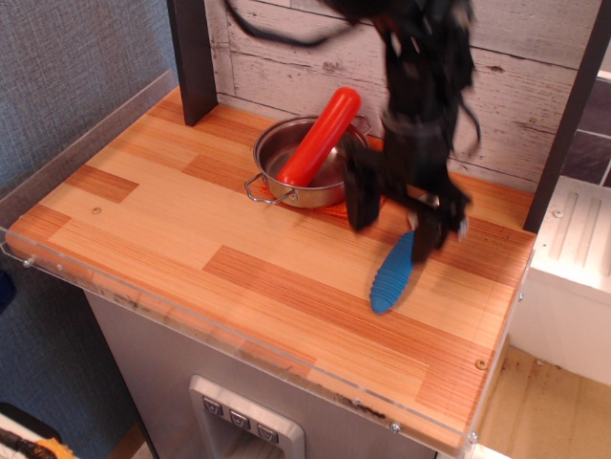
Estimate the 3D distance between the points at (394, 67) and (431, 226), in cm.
10.6
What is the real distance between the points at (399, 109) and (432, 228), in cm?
8.1
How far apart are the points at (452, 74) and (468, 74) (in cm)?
2.7
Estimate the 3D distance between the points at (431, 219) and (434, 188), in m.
0.02
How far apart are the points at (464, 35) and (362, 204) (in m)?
0.15
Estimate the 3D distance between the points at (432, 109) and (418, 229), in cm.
8.4
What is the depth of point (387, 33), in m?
0.34
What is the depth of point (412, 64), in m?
0.34
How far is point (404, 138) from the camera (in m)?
0.36
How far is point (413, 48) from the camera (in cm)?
35.4
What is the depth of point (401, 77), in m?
0.34
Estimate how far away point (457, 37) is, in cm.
31.5
